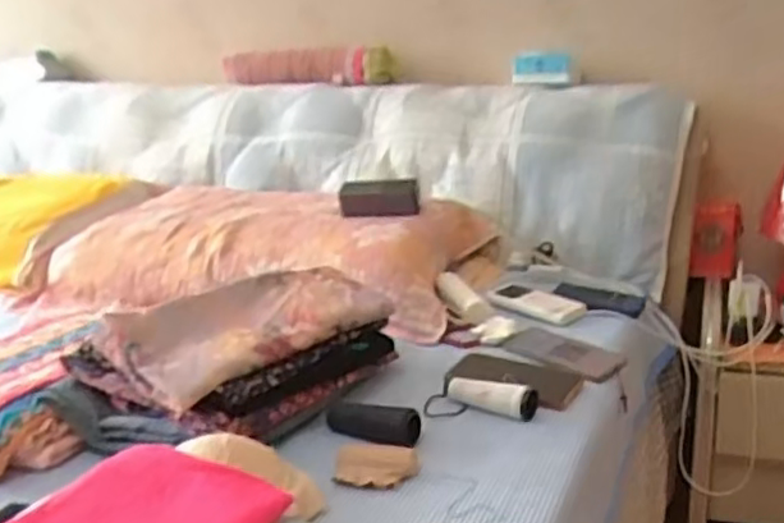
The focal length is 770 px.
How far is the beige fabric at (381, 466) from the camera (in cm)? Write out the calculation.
Endpoints: (335, 461), (418, 470)
True span ≈ 8.4 cm
Span in pixels = √((418 - 335)² + (470 - 461)²) = 83 px
Distance from the camera = focal length · true span / span in pixels = 770 · 8.4 / 83 = 77.9 cm
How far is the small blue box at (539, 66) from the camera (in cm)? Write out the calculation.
Endpoints: (512, 68), (573, 68)
True span ≈ 11.4 cm
Span in pixels = 573 - 512 = 61 px
Distance from the camera = focal length · true span / span in pixels = 770 · 11.4 / 61 = 143.9 cm
